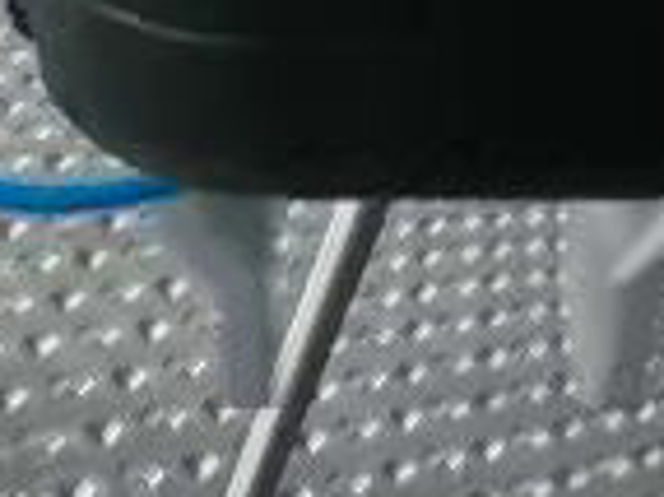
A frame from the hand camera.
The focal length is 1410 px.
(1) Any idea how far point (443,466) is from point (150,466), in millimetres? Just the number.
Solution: 71
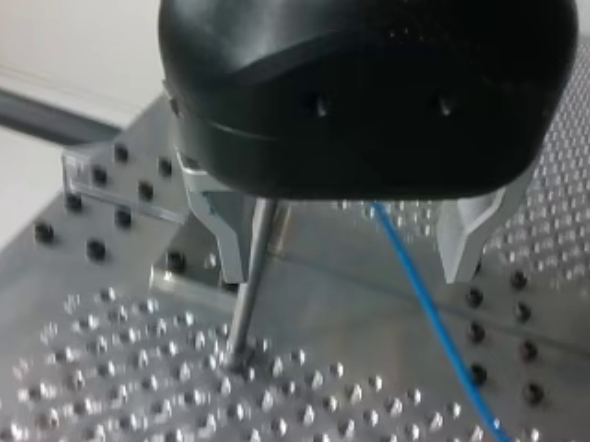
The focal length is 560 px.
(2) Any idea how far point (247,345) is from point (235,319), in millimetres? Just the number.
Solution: 29
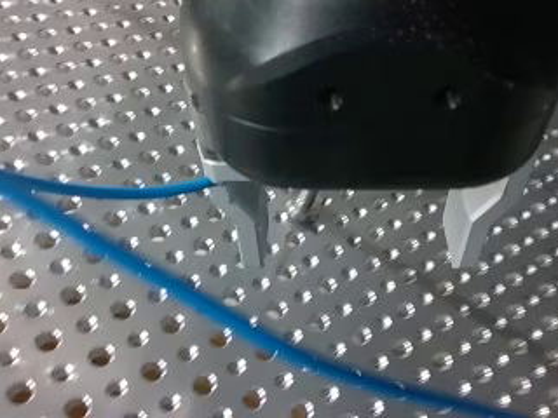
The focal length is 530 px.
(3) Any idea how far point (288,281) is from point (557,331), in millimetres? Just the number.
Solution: 141
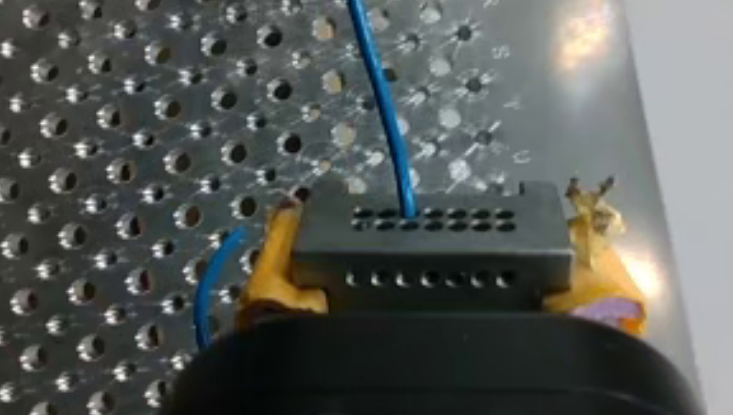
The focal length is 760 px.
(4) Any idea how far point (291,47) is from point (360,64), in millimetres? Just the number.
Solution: 26
